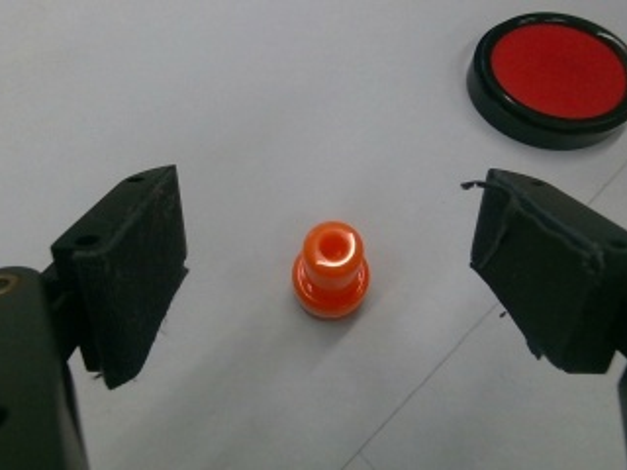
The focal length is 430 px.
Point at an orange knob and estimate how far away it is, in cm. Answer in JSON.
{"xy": [332, 273], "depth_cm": 12.2}
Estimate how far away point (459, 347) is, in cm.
14.4
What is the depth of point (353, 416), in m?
0.135
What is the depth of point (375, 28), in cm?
20.9
